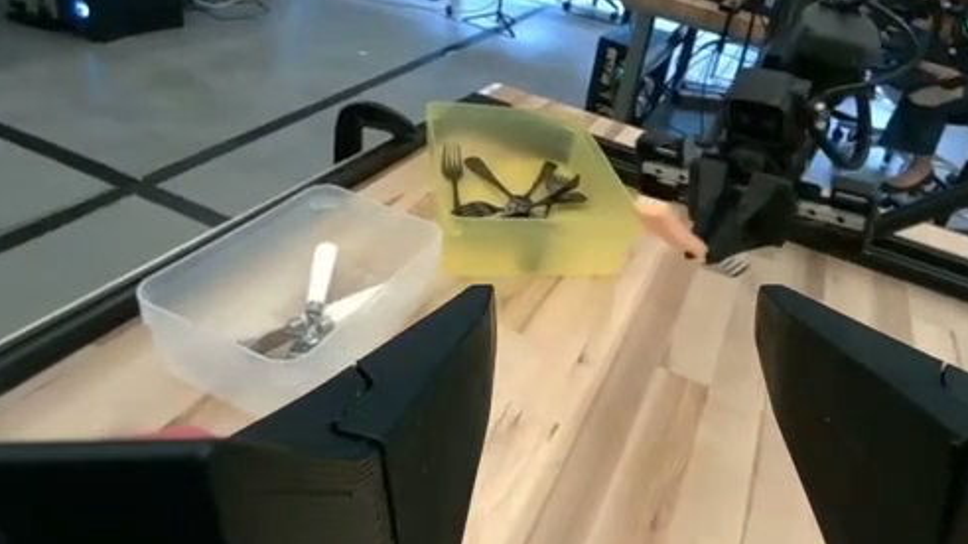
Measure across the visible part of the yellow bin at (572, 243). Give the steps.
True size ≈ 19.9 cm
Opposite edges: (433, 190), (625, 187)
Size in pixels = √((625 − 433)² + (190 − 187)²) = 192 px
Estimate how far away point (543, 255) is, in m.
0.582
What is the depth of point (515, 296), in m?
0.563
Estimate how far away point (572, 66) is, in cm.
368.8
